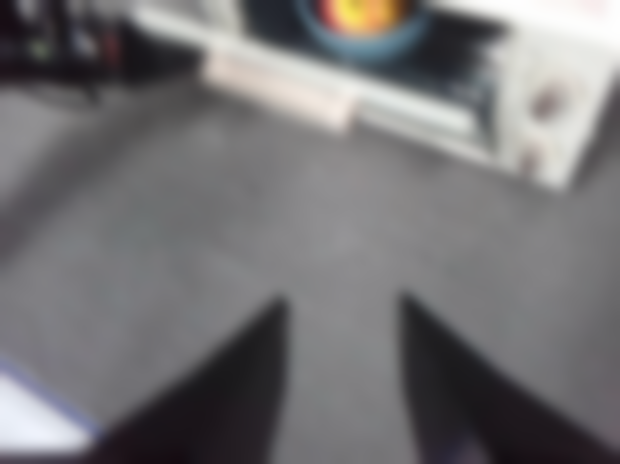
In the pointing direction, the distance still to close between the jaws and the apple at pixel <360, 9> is 34.2 cm.
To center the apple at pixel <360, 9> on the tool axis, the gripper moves 1.5 cm right and 5.7 cm up.
